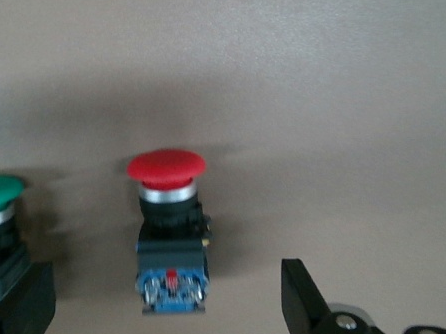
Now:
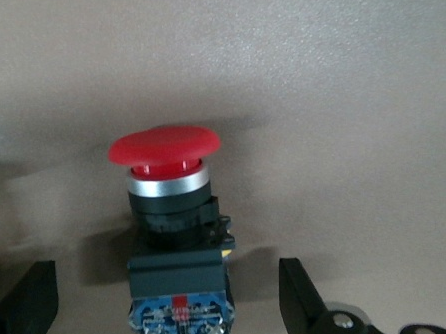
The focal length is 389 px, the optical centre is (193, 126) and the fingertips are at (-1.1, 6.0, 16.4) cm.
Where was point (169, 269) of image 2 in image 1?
[165, 252]
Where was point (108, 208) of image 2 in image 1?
[122, 205]
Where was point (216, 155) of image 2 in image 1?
[203, 172]
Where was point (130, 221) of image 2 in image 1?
[137, 215]
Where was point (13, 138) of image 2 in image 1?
[55, 150]
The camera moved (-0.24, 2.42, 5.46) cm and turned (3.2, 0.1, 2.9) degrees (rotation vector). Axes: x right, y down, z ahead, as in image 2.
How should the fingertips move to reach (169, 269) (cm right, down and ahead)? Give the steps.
Same point in image 1: (165, 252)
Lens distortion: small
Corrected for the turn = (165, 252) rotated by (-3.2, -0.1, -2.9) degrees = (171, 278)
Parallax in y = 278 - 269 = 9 px, too small to triangulate
Depth by eye: about 13.5 cm
Right of the camera = (x - centre x) * depth / focal length = (169 - 193) * 13.5 / 389 = -0.8 cm
Down from the camera = (y - centre y) * depth / focal length = (269 - 126) * 13.5 / 389 = 5.0 cm
Offset = (right, down, depth) - fingertips = (-0.8, 5.0, 13.5) - (-1.1, 6.0, 16.4) = (0.3, -1.0, -2.9) cm
Between the fingers? maybe
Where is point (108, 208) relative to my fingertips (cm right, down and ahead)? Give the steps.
Same point in image 1: (122, 205)
Lens distortion: small
Corrected for the turn = (122, 205) rotated by (-3.2, -0.1, -2.9) degrees = (125, 232)
Parallax in y = 232 - 208 = 24 px
Pixels from centre = 232 - 126 = 106 px
Depth = (focal length * move down - pixels from centre * move ahead) / parallax = (389 * 2.42 - 106 * 5.46) / 24 = (941.38 - 578.76) / 24 = 362.62 / 24 = 15.1 cm
Right of the camera = (x - centre x) * depth / focal length = (108 - 193) * 15.1 / 389 = -3.3 cm
Down from the camera = (y - centre y) * depth / focal length = (208 - 126) * 15.1 / 389 = 3.2 cm
Offset = (right, down, depth) - fingertips = (-3.3, 3.2, 15.1) - (-1.1, 6.0, 16.4) = (-2.2, -2.8, -1.3) cm
Between the fingers? no
